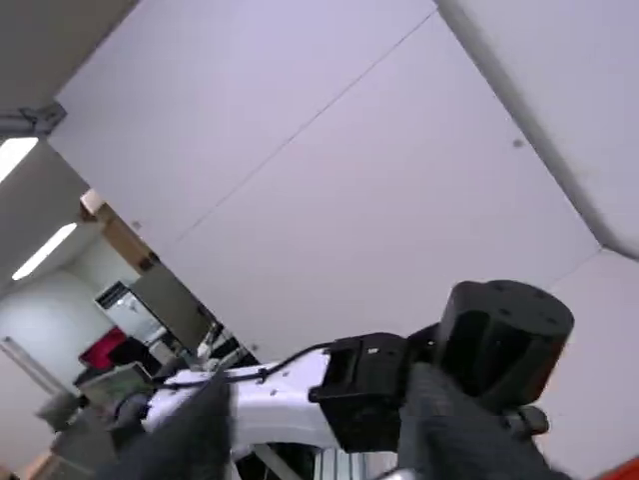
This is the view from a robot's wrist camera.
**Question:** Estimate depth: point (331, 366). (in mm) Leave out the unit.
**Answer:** 303

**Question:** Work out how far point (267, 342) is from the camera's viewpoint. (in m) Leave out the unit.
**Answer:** 0.922

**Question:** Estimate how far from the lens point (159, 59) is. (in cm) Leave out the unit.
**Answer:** 75.5

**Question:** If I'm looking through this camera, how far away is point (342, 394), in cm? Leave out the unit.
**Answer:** 26.9

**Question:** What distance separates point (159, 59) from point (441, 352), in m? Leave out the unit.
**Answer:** 0.768

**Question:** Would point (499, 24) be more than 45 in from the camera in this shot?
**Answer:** no

